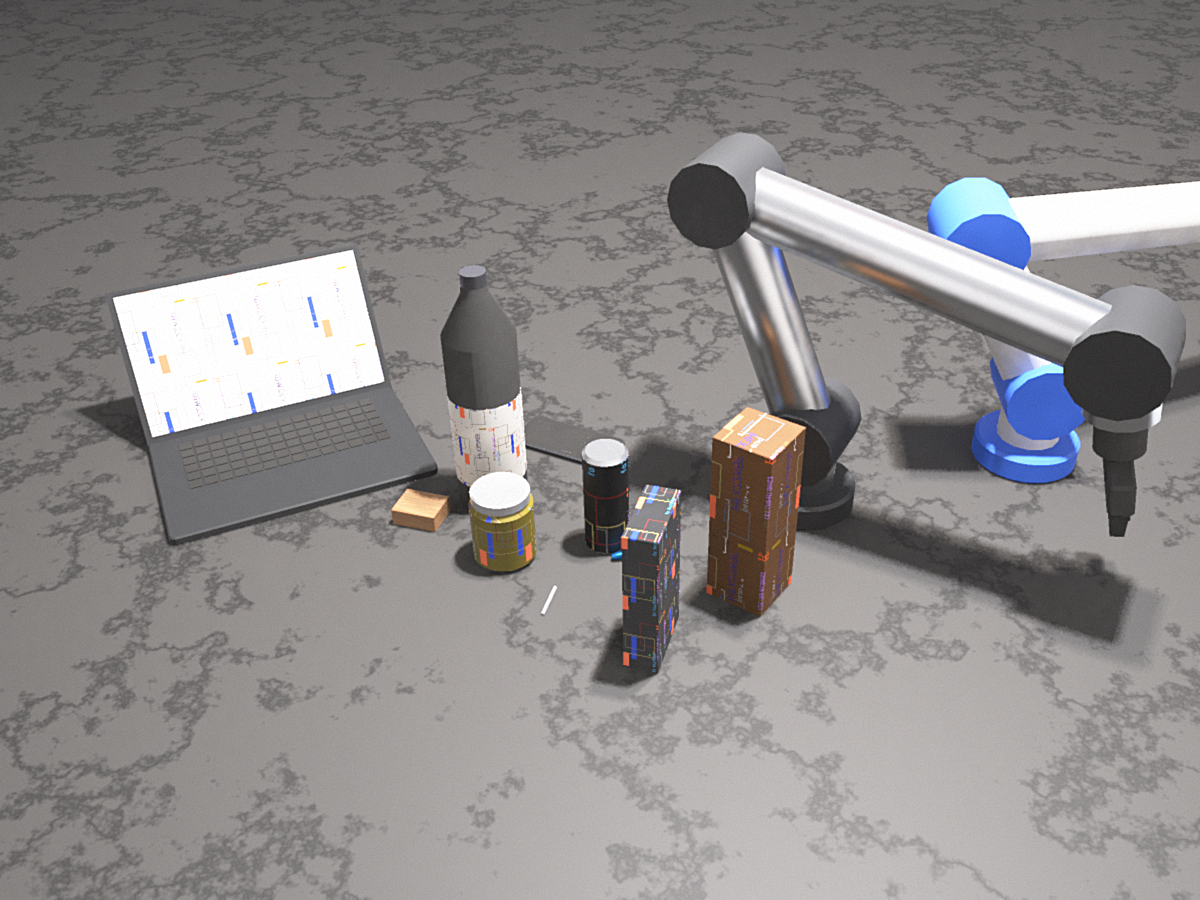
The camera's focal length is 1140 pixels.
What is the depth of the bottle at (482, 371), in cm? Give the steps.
True size ≈ 25.3 cm
Edge pixels: (470, 266), (494, 472)
Apparent size = sqrt((494 - 470)^2 + (472 - 266)^2) = 207 px
Distance = focal length * true size / apparent size = 1140 * 25.3 / 207 = 139.3 cm
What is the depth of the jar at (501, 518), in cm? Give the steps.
True size ≈ 11.3 cm
Edge pixels: (497, 473), (507, 571)
Apparent size = sqrt((507 - 497)^2 + (571 - 473)^2) = 99 px
Distance = focal length * true size / apparent size = 1140 * 11.3 / 99 = 130.1 cm
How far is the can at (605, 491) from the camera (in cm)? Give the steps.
True size ≈ 13.9 cm
Edge pixels: (605, 439), (605, 553)
Apparent size = 553 - 439 = 114 px
Distance = focal length * true size / apparent size = 1140 * 13.9 / 114 = 139.0 cm
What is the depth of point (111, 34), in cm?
334.3
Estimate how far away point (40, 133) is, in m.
2.64
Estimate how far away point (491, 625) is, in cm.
125.4
